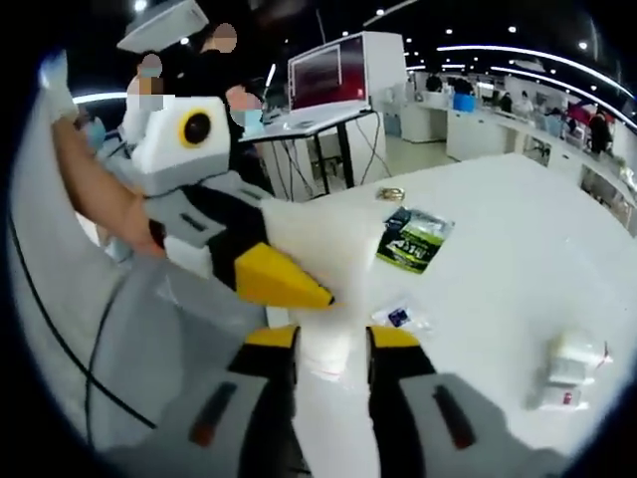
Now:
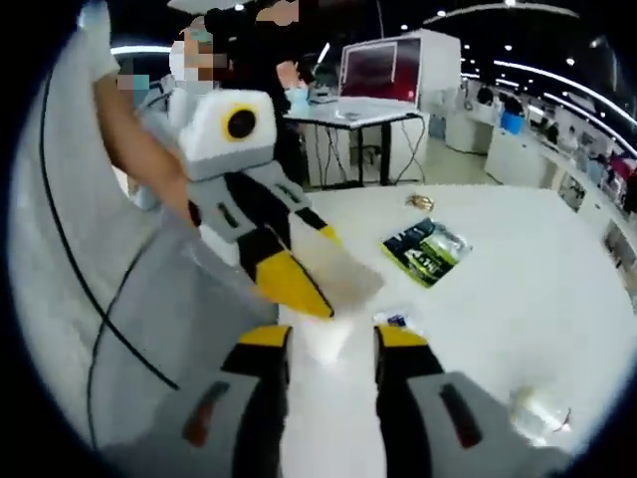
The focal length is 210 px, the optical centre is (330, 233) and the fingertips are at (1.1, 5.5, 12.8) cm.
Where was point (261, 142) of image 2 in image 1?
[217, 146]
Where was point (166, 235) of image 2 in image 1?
[136, 277]
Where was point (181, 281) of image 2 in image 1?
[161, 321]
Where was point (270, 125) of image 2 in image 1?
[224, 129]
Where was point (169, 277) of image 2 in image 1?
[147, 318]
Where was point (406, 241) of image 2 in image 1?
[385, 234]
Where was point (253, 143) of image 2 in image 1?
[210, 148]
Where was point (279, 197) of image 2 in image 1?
[246, 201]
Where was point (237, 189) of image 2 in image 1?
[199, 199]
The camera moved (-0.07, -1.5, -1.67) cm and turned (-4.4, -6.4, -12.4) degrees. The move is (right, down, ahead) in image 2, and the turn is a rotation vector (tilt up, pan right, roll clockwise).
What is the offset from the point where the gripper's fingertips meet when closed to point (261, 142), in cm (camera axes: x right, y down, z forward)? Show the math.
Match in image 1: (217, 146)
Lens distortion: too large to triangulate
Depth by eye ≈ 14.4 cm
Right of the camera ≈ -5.3 cm
Down from the camera ≈ -7.0 cm
Offset = (right, down, depth) − fingertips = (-5.3, -7.0, 14.4) − (1.1, 5.5, 12.8) = (-6.4, -12.5, 1.6) cm
Is that point where the fingertips would close? no
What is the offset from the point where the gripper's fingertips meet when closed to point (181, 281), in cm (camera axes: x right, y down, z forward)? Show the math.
Match in image 1: (161, 321)
Lens distortion: too large to triangulate
Depth by eye ≈ 19.2 cm
Right of the camera ≈ -17.2 cm
Down from the camera ≈ 5.5 cm
Offset = (right, down, depth) − fingertips = (-17.2, 5.5, 19.2) − (1.1, 5.5, 12.8) = (-18.3, 0.0, 6.4) cm
Is that point where the fingertips would close? no
